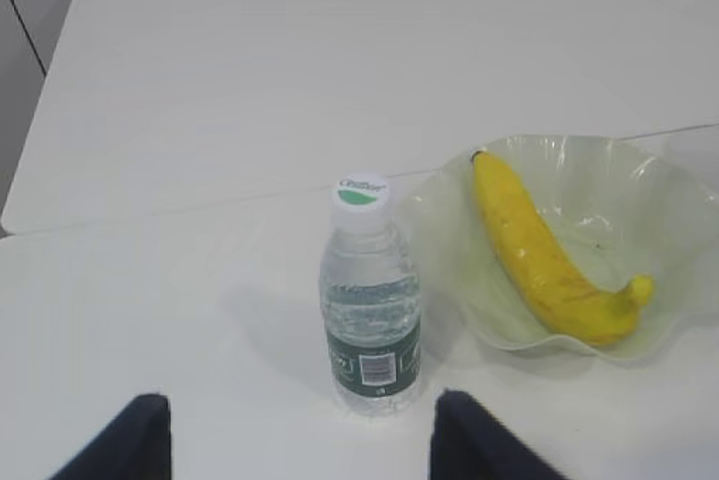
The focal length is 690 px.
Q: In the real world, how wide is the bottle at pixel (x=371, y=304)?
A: A grasp on the bottle at pixel (x=371, y=304) requires a jaw opening of about 5.6cm.
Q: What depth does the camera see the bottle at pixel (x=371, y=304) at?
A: From the viewpoint of this photo, the bottle at pixel (x=371, y=304) is 38.0cm away.
